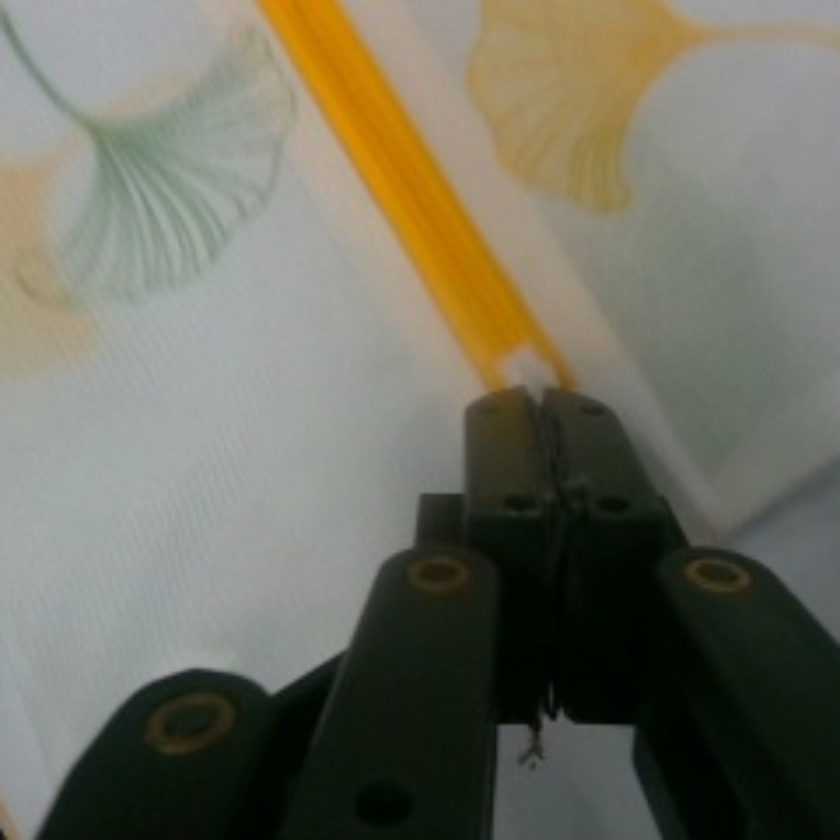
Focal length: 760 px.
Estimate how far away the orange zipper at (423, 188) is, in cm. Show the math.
True size ~ 1.2 cm
Endpoints: (387, 212), (446, 175)
Size in the image = sqrt((446 - 387)**2 + (212 - 175)**2) = 70 px
Distance from the camera = focal length * true size / size in the image = 760 * 1.2 / 70 = 13.0 cm
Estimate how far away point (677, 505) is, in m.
0.119
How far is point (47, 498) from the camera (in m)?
0.141
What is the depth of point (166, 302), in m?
0.138
